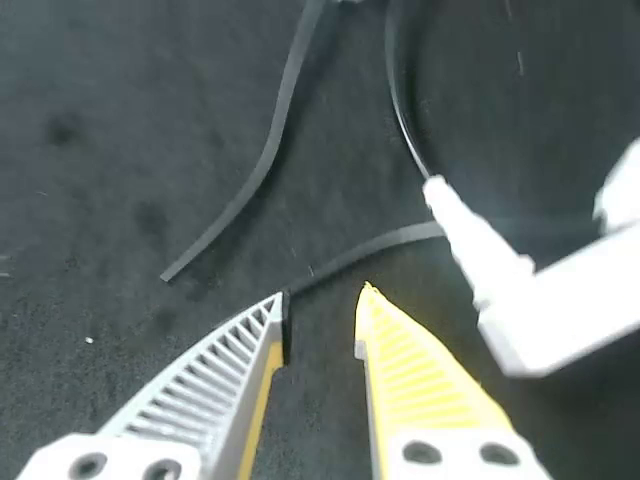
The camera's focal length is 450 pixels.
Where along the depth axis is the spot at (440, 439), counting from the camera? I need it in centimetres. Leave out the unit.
7.7
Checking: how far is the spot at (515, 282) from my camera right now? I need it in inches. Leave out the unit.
5.1
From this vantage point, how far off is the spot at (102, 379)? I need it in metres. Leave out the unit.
0.170
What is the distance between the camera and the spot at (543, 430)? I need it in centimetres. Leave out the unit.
13.9
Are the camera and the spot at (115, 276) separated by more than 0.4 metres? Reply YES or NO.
NO
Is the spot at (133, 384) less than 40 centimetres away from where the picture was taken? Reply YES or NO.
YES
